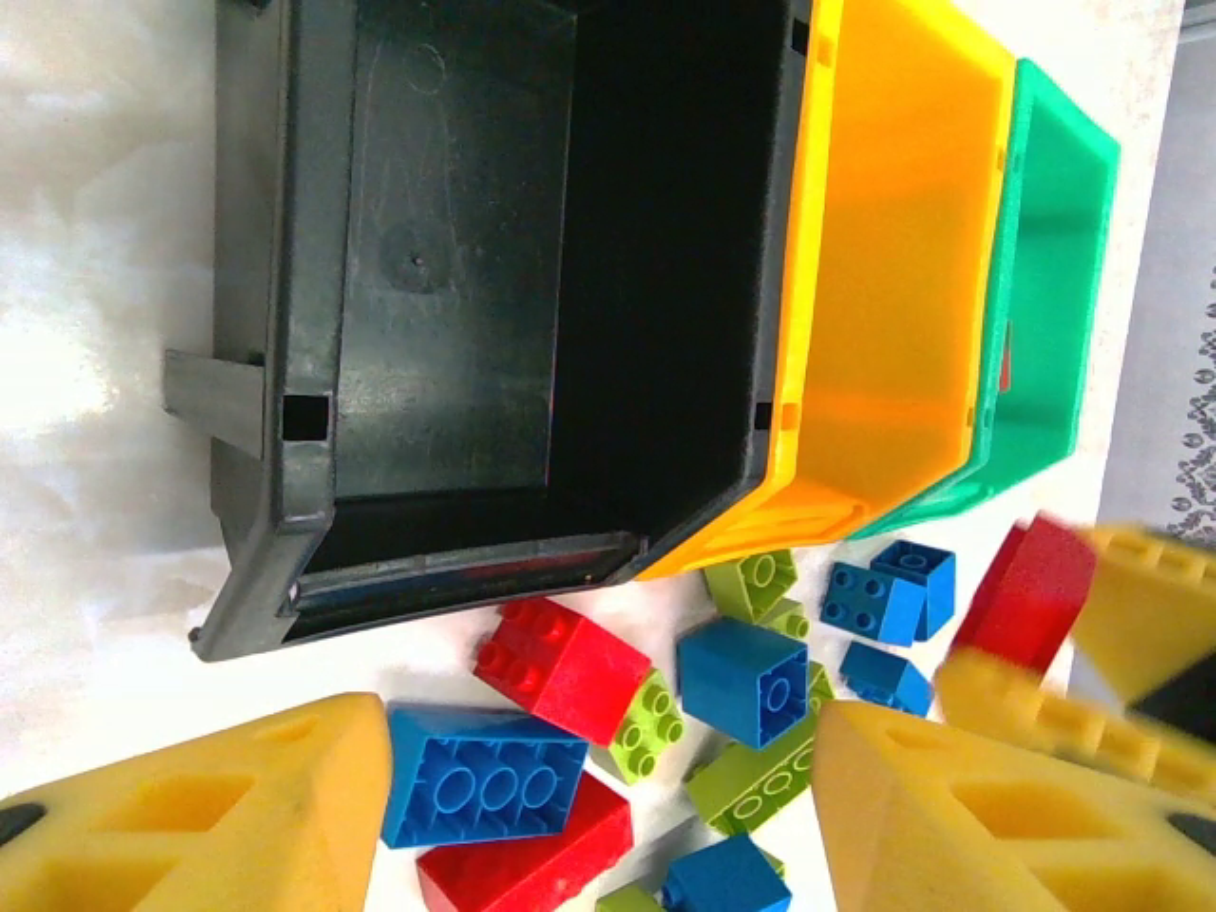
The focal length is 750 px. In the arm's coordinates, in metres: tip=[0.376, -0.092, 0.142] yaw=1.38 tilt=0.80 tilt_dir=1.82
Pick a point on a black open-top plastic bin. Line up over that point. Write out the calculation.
Black open-top plastic bin: at (483, 388)
Spot straight below the gripper: (330, 586)
Gap right in the picture ≈ 0.065 m
Gap up in the picture ≈ 0.036 m
Picture right, in the arm's axes = (cos(yaw), sin(yaw)) = (cos(1.38), sin(1.38)) = (0.190, 0.982)
Picture up, in the arm's axes = (-sin(yaw), cos(yaw)) = (-0.982, 0.190)
Move = gap right · picture right + gap up · picture up = 0.065 · (0.190, 0.982) + 0.036 · (-0.982, 0.190) = (-0.023, 0.071) m
Target = tip + move = (0.376, -0.092) + (-0.023, 0.071) = (0.353, -0.021) m
Distance to move = √((-0.023)² + 0.071²) = 0.075 m
Lined up already (within 0.02 m)? 0.075 ≥ 0.02, so no
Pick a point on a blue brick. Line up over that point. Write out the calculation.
Blue brick: at (479, 774)
Spot straight below the gripper: (330, 586)
Gap right in the picture ≈ 0.051 m
Gap up in the picture ≈ -0.074 m
Picture right, in the arm's axes = (cos(yaw), sin(yaw)) = (cos(1.38), sin(1.38)) = (0.190, 0.982)
Picture up, in the arm's axes = (-sin(yaw), cos(yaw)) = (-0.982, 0.190)
Move = gap right · picture right + gap up · picture up = 0.051 · (0.190, 0.982) + (-0.074) · (-0.982, 0.190) = (0.082, 0.036) m
Target = tip + move = (0.376, -0.092) + (0.082, 0.036) = (0.458, -0.056) m
Distance to move = √(0.082² + 0.036²) = 0.090 m
Lined up already (within 0.02 m)? 0.090 ≥ 0.02, so no
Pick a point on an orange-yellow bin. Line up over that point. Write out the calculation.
Orange-yellow bin: at (909, 84)
Spot straight below the gripper: (330, 586)
Gap right in the picture ≈ 0.205 m
Gap up in the picture ≈ 0.140 m
Picture right, in the arm's axes = (cos(yaw), sin(yaw)) = (cos(1.38), sin(1.38)) = (0.190, 0.982)
Picture up, in the arm's axes = (-sin(yaw), cos(yaw)) = (-0.982, 0.190)
Move = gap right · picture right + gap up · picture up = 0.205 · (0.190, 0.982) + 0.140 · (-0.982, 0.190) = (-0.099, 0.228) m
Target = tip + move = (0.376, -0.092) + (-0.099, 0.228) = (0.277, 0.136) m
Distance to move = √((-0.099)² + 0.228²) = 0.249 m
Lined up already (within 0.02 m)? 0.249 ≥ 0.02, so no
